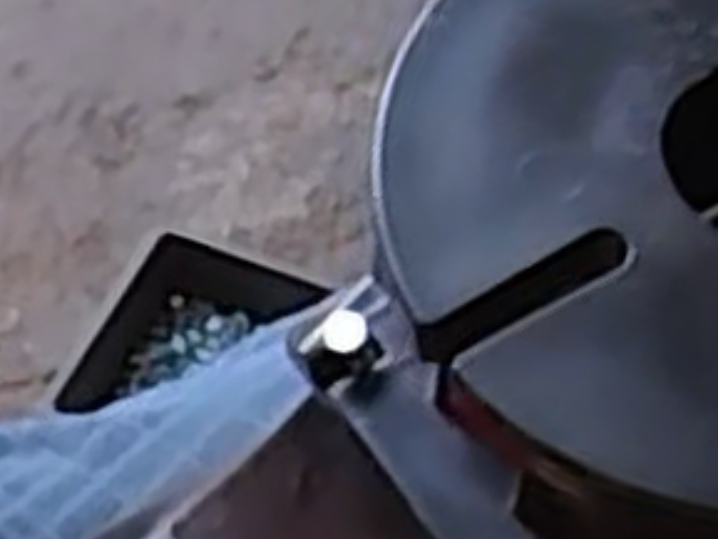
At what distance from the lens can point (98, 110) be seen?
117.6 centimetres

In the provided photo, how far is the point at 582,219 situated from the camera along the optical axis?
0.834ft

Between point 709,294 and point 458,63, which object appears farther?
point 458,63

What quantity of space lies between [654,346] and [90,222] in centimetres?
90.8

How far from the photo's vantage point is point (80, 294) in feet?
3.577

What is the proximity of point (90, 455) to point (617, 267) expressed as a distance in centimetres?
28.4

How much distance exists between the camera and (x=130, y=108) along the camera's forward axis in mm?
1180

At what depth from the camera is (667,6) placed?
0.897 feet

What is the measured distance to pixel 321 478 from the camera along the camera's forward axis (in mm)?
450

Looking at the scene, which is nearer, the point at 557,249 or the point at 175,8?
the point at 557,249

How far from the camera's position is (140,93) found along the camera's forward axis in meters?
1.186

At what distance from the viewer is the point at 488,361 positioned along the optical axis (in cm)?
24.4

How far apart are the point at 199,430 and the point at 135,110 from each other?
0.692 m

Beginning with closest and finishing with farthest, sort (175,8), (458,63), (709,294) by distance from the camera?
(709,294) → (458,63) → (175,8)

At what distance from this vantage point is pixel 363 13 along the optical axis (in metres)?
1.225

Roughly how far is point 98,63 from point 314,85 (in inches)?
5.47

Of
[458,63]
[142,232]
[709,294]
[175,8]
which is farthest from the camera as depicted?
[175,8]

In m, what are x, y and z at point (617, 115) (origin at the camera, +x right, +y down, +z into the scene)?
(0.038, -0.023, 0.264)

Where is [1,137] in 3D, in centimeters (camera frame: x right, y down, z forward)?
(-21.7, -8.0, 116.8)

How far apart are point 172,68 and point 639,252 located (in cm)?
97.2

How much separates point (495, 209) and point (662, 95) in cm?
3.1

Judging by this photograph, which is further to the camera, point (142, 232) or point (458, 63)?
point (142, 232)

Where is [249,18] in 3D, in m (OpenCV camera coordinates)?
(-0.070, -0.164, 1.225)
